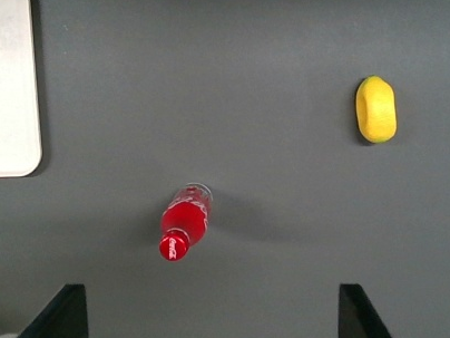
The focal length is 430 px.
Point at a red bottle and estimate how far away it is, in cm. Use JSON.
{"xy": [186, 216], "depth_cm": 47.1}
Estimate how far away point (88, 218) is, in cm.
61.3
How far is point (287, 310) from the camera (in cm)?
62.4
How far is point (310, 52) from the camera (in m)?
0.581
